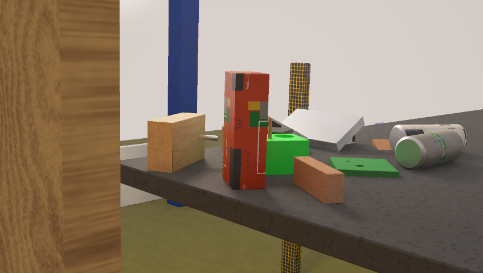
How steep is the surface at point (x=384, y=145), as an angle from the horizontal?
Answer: 10 degrees
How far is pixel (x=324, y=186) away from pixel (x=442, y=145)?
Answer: 0.31 m
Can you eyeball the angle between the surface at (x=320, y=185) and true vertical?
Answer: 0 degrees
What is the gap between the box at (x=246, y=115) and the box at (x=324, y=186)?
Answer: 0.05 m
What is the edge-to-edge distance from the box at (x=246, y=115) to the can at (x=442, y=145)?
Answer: 0.25 m
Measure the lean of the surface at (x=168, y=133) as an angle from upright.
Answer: 0 degrees
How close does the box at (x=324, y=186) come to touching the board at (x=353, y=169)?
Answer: 0.07 m
